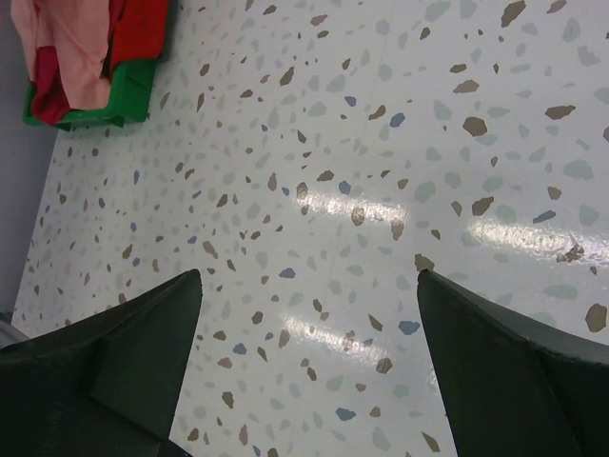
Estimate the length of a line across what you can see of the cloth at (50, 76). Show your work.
Real size ≈ 10.7 cm
Edge pixels: (50, 47), (50, 125)
Size in pixels = 125 - 47 = 78 px
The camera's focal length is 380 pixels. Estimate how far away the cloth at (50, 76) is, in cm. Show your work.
Depth = focal length · real size / size in pixels = 380 · 10.7 / 78 = 52.1 cm
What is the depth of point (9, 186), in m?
0.639
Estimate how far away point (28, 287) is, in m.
0.650
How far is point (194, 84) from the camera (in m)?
0.502
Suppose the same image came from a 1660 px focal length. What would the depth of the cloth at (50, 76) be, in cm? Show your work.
Depth = focal length · real size / size in pixels = 1660 · 10.7 / 78 = 227.7 cm
